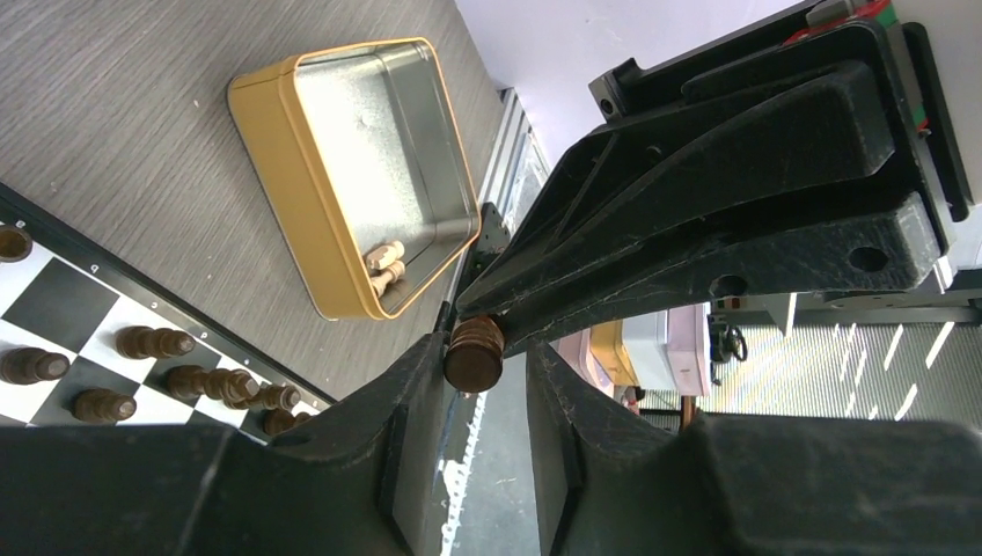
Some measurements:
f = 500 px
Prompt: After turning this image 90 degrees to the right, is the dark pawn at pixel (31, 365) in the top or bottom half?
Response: Top.

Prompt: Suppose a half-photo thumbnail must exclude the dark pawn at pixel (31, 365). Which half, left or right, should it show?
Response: Right.

